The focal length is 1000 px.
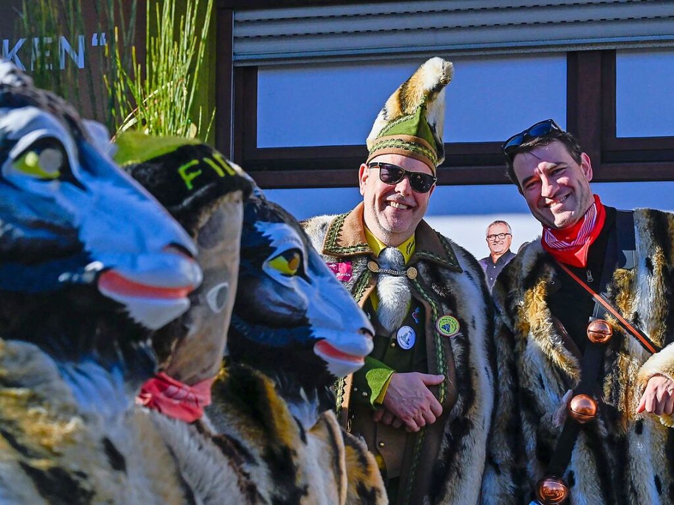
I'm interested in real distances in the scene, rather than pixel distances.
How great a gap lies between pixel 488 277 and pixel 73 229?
139 inches

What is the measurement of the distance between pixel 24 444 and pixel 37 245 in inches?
8.3

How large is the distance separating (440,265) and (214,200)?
5.73ft

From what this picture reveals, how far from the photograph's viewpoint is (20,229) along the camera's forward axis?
1059 millimetres

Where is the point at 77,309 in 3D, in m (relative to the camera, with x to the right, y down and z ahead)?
(-0.28, 0.06, 1.10)

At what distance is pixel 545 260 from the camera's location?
294cm

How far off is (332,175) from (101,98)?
3.06m

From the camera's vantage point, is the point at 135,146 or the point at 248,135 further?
the point at 248,135

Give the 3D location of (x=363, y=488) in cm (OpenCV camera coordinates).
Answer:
(5, 40, 171)

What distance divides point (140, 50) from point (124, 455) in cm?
217

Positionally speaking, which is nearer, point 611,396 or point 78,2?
point 78,2

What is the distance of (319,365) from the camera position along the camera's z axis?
1.46 m

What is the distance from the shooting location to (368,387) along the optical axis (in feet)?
8.75

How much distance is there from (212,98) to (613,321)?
2.53 meters

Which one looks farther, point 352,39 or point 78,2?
point 352,39

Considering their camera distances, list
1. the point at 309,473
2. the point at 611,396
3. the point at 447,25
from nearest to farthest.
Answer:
the point at 309,473 < the point at 611,396 < the point at 447,25

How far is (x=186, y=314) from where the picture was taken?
4.07 feet

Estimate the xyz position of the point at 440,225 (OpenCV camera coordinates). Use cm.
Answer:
(48, -12, 469)

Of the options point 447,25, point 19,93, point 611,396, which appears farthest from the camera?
point 447,25

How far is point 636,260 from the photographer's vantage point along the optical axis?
2799 mm

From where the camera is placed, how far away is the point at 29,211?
1.06 meters

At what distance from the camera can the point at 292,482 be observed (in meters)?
1.38

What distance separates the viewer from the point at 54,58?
1.60 m
